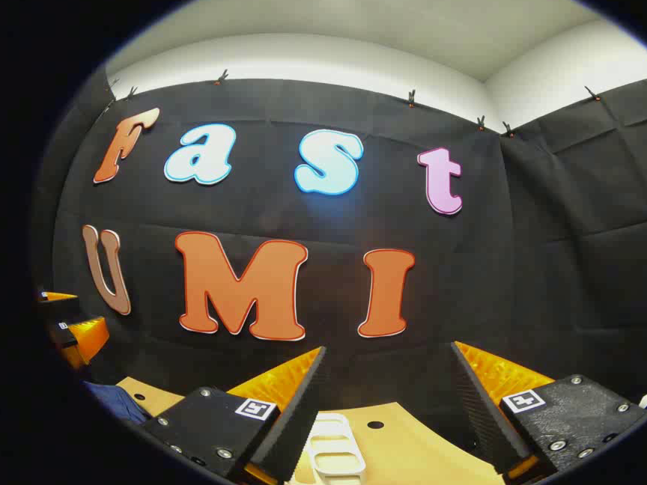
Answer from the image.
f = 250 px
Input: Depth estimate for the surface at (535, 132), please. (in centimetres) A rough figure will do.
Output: 60 centimetres.
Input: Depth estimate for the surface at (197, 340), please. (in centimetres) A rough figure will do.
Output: 55 centimetres.
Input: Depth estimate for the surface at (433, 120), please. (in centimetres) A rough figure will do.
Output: 77 centimetres.
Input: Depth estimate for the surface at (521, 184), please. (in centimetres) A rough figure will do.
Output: 67 centimetres.
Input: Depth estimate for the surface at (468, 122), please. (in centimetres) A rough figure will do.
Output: 81 centimetres.
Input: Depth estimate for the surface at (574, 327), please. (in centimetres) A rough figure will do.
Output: 38 centimetres.
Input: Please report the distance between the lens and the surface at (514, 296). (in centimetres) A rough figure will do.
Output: 65 centimetres.
